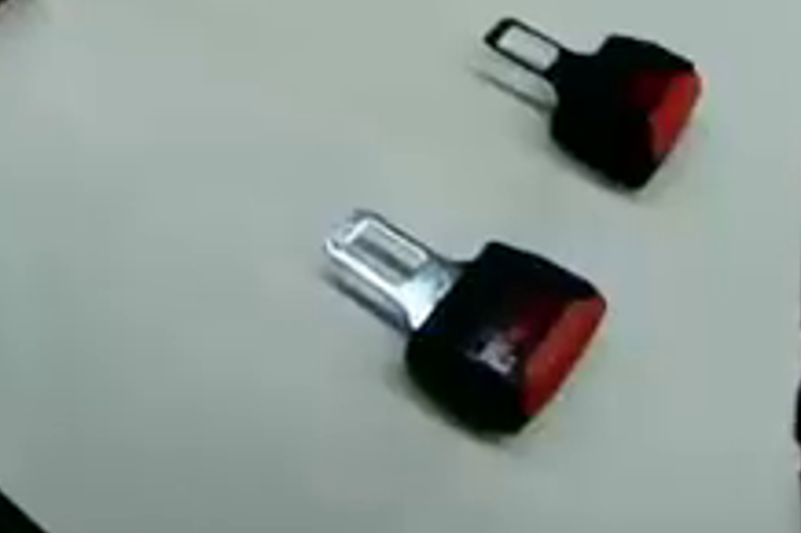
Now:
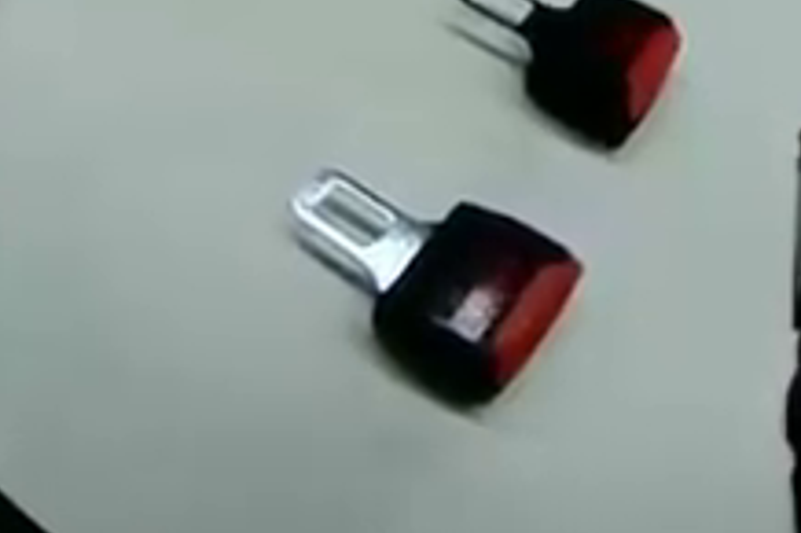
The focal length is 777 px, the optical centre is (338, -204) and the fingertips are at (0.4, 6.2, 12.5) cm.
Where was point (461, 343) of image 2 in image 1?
[492, 376]
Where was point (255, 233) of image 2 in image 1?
[287, 271]
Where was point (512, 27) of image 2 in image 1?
[538, 72]
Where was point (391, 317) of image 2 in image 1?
[423, 353]
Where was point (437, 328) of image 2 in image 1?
[469, 362]
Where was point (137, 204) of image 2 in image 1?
[169, 240]
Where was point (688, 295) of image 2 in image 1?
[708, 331]
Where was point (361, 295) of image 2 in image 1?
[394, 332]
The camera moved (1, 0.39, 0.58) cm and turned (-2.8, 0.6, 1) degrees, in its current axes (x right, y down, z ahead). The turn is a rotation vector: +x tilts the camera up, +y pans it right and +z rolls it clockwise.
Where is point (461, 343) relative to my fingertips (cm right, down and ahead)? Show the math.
Match in image 1: (492, 376)
Lens distortion: too large to triangulate
Estimated depth ≈ 16.9 cm
Right of the camera ≈ 3.3 cm
Down from the camera ≈ 14.7 cm
From the fingertips = (right, down, depth) - fingertips = (3.3, 14.7, 16.9) - (0.4, 6.2, 12.5) = (2.9, 8.5, 4.4) cm
Between the fingers? no
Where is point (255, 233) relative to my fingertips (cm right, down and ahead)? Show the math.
Match in image 1: (287, 271)
Lens distortion: too large to triangulate
Estimated depth ≈ 22.1 cm
Right of the camera ≈ -2.7 cm
Down from the camera ≈ 14.1 cm
From the fingertips = (right, down, depth) - fingertips = (-2.7, 14.1, 22.1) - (0.4, 6.2, 12.5) = (-3.1, 7.9, 9.6) cm
Between the fingers? no
